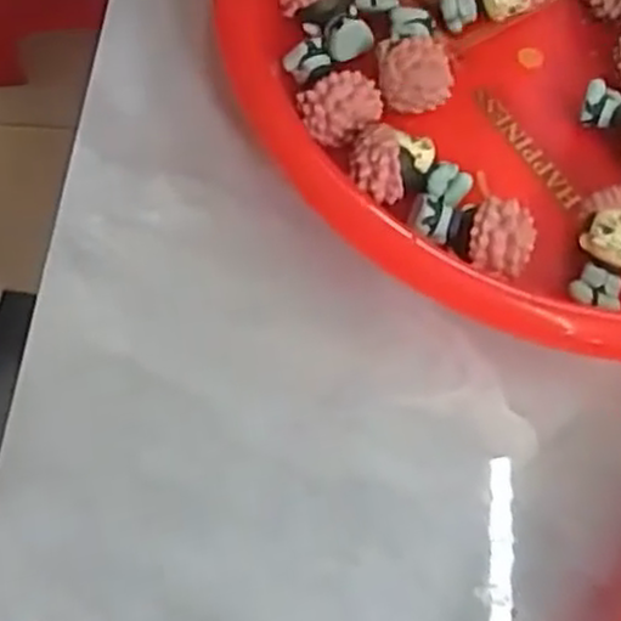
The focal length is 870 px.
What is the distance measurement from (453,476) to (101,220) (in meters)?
0.106

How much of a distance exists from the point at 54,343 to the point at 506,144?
0.121 m

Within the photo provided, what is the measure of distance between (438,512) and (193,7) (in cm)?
14.8

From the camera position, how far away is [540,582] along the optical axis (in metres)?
0.192

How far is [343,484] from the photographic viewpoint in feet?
0.660

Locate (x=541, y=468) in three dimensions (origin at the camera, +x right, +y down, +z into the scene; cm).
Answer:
(5.3, 3.5, 20.0)

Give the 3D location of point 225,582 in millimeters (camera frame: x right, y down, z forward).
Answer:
(-17, 57, 196)

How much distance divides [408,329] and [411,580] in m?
0.055

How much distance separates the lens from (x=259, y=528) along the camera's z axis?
19.9 cm

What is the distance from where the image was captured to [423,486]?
0.200m

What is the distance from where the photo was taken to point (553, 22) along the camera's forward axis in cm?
23.3

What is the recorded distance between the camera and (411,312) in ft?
0.694

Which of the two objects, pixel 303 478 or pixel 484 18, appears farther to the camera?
pixel 484 18

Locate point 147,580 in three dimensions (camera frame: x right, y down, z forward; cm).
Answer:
(-3.3, 5.5, 19.6)

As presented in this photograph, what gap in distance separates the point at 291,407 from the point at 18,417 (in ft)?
0.198

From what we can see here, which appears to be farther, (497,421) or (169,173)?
(169,173)

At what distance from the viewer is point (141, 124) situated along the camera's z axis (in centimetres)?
22.8

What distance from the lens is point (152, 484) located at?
20.1cm

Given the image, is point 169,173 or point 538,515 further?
point 169,173

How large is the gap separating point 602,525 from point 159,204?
12.9 cm

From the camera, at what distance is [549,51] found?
23.0cm
